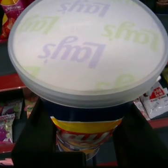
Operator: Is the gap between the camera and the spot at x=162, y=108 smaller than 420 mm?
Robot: No
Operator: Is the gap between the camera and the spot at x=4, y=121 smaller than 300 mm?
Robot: No
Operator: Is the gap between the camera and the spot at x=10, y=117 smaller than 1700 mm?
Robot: Yes
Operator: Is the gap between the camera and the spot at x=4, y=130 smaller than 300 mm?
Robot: No
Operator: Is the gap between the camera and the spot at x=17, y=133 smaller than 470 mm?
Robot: No
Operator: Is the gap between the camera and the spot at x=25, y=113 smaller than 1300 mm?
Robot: Yes
